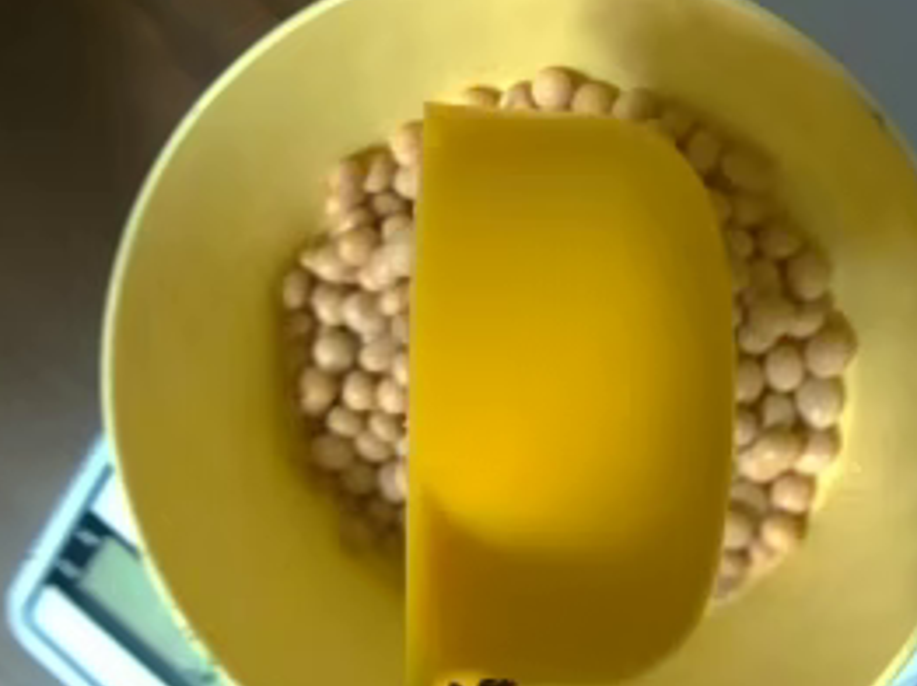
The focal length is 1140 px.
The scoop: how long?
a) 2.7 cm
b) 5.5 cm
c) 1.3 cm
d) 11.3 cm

b) 5.5 cm

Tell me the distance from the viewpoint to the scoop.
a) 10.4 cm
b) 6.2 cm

a) 10.4 cm

